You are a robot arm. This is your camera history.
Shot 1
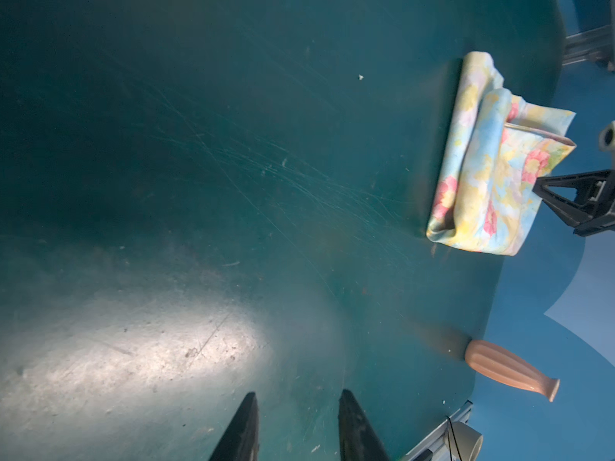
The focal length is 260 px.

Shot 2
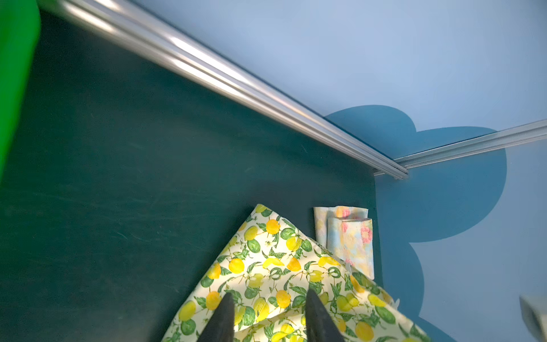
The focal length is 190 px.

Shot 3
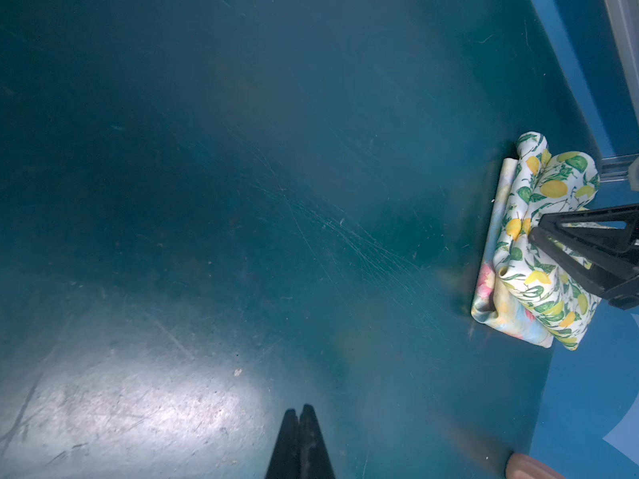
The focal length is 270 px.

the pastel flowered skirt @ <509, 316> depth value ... 32.4 cm
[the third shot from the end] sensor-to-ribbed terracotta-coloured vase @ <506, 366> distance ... 46.4 cm
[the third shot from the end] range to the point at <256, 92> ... 15.2 cm
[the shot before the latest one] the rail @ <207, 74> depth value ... 26.2 cm
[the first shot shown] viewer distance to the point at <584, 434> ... 48.4 cm
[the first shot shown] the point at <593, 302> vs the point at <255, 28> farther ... the point at <593, 302>
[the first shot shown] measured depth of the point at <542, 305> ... 51.5 cm
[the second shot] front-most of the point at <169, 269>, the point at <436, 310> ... the point at <169, 269>
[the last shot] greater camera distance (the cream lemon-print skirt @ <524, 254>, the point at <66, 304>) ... the cream lemon-print skirt @ <524, 254>
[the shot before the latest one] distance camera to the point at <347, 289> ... 22.6 cm
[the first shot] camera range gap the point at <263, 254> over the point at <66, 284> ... 6.3 cm
